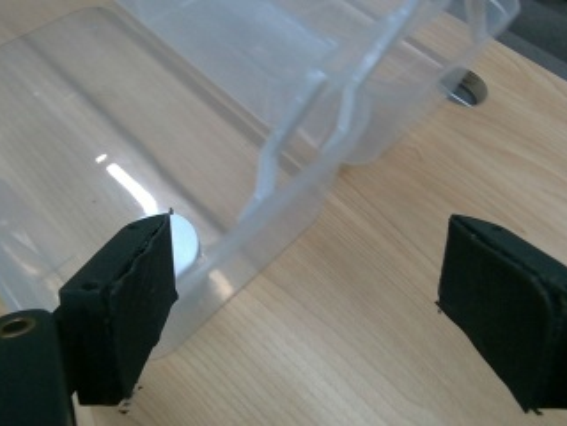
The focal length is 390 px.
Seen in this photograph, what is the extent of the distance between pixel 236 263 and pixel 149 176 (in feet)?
0.31

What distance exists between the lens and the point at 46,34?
0.34 m

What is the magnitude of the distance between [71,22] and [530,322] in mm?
424

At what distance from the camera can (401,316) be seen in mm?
252

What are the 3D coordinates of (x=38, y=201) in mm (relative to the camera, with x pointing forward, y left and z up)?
(264, 172, 8)

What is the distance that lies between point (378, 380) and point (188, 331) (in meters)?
0.12

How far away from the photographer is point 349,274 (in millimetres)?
262

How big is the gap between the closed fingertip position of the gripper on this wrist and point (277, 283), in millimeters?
147

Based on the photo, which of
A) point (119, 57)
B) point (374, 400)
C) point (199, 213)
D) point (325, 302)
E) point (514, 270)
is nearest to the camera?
point (514, 270)

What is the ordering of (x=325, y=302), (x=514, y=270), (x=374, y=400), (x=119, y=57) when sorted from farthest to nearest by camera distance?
(x=119, y=57), (x=325, y=302), (x=374, y=400), (x=514, y=270)

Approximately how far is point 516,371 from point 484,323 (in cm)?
1.1

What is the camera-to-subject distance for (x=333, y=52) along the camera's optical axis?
364mm

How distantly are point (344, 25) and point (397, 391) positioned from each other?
332 millimetres

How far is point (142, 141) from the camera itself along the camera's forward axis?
0.30m

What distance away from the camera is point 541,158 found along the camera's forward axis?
327 mm

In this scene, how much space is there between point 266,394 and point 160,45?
1.008 ft

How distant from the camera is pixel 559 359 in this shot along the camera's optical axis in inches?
2.61

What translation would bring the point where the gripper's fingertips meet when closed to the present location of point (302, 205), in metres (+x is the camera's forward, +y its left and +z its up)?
(0.161, -0.007, 0.012)

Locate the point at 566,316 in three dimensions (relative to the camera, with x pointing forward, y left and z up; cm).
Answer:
(6.4, -4.6, -1.7)

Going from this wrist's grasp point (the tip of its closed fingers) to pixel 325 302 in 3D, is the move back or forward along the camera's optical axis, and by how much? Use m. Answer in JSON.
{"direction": "forward", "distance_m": 0.139}

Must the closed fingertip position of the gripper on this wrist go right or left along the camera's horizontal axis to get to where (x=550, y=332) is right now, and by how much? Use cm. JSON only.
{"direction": "right", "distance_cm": 3.9}

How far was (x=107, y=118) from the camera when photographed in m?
0.30

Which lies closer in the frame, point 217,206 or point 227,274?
point 227,274

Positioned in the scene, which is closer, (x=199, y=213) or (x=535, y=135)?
(x=199, y=213)

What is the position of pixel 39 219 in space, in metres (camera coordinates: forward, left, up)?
(0.258, 0.167, -0.004)

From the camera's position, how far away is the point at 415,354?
0.24 m
